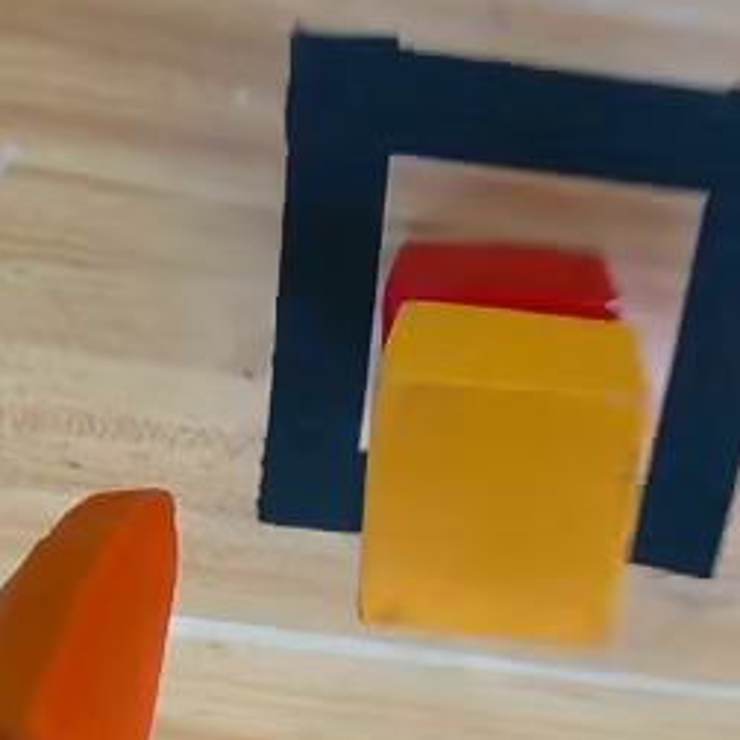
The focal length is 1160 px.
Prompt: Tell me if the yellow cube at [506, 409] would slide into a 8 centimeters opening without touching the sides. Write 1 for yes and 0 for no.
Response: 1

